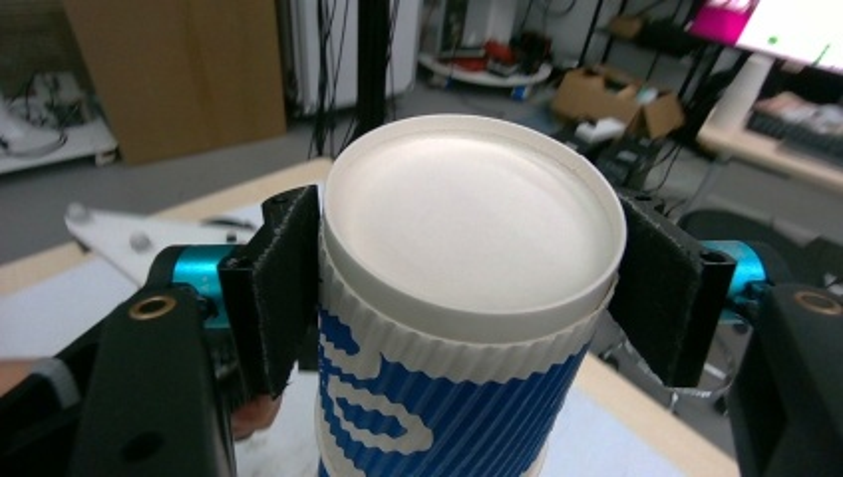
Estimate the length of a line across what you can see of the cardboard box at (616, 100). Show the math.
Real size ≈ 69.9 cm
Opposite edges: (562, 87), (682, 116)
Apparent size = √((682 - 562)² + (116 - 87)²) = 123 px
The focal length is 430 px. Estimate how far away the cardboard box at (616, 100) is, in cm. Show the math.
Depth = focal length · real size / apparent size = 430 · 69.9 / 123 = 244.4 cm
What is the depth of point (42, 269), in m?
0.601
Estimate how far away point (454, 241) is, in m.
0.085
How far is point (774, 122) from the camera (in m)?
1.266
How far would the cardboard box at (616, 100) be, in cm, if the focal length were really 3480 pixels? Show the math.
Depth = focal length · real size / apparent size = 3480 · 69.9 / 123 = 1977.7 cm
